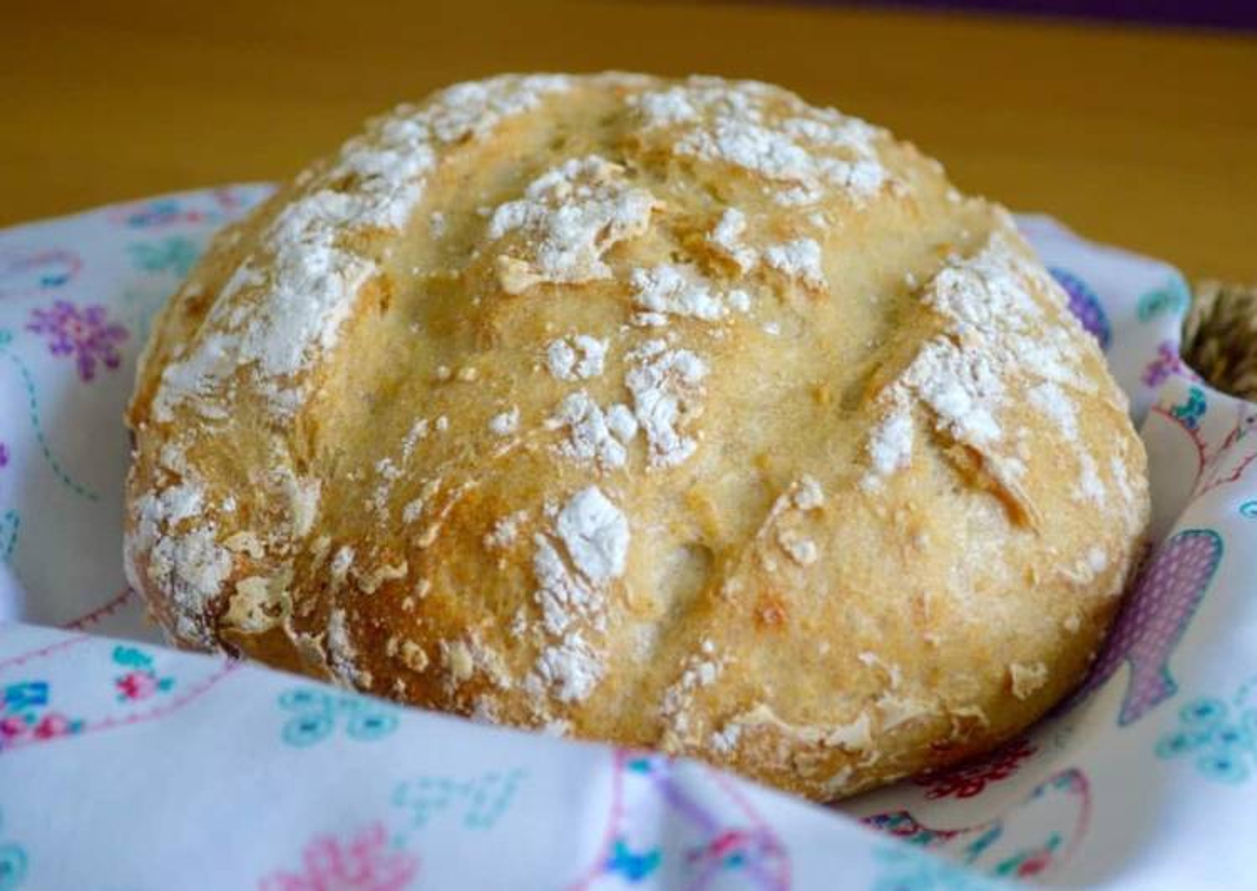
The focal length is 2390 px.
<question>does the point at (1234, 700) exceed 280 millimetres in distance from the camera
A. Yes
B. No</question>
<answer>A. Yes</answer>
<question>Q: distance between the crusty bread loaf seen at (645, 434) and the point at (1234, 700)?
A. 73 millimetres
B. 217 millimetres
C. 126 millimetres</question>
<answer>C. 126 millimetres</answer>
<question>Camera distance of the crusty bread loaf seen at (645, 434)?
A. 479 millimetres
B. 1379 millimetres
C. 2339 millimetres
D. 813 millimetres</question>
<answer>A. 479 millimetres</answer>
<question>What is the depth value of the point at (367, 677)?
A. 482 millimetres
B. 253 millimetres</question>
<answer>A. 482 millimetres</answer>
<question>Estimate the real-world distance between the point at (367, 677) and the point at (658, 521).
A. 67 millimetres
B. 47 millimetres
C. 95 millimetres
D. 33 millimetres</question>
<answer>A. 67 millimetres</answer>
<question>What is the distance between the camera and the point at (658, 521)?
A. 124 millimetres
B. 475 millimetres
C. 243 millimetres</question>
<answer>B. 475 millimetres</answer>
<question>How far away from the viewer does the point at (966, 324) sit?
A. 267 millimetres
B. 507 millimetres</question>
<answer>B. 507 millimetres</answer>
